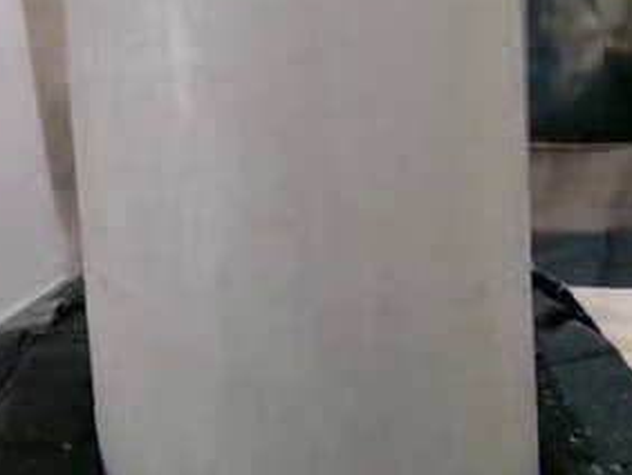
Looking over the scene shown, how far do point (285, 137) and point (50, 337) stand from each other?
0.034 metres

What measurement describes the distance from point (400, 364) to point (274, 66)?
0.021m

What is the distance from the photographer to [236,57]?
0.189 feet

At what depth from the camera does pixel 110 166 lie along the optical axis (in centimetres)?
6.2

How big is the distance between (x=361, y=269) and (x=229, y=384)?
12 millimetres

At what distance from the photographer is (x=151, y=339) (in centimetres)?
6.2

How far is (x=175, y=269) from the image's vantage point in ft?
0.197

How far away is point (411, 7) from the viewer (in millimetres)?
58

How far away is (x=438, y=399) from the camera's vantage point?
0.060 meters

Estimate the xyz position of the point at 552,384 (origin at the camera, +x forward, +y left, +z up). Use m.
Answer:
(0.074, -0.018, -0.012)

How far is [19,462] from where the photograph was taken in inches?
2.58

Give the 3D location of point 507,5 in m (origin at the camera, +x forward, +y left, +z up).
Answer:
(0.062, -0.013, 0.016)

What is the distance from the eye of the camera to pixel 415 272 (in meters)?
0.059

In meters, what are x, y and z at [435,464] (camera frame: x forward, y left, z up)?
(0.060, -0.008, -0.015)

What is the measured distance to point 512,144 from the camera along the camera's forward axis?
0.063 metres

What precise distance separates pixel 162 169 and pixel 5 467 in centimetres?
2.6
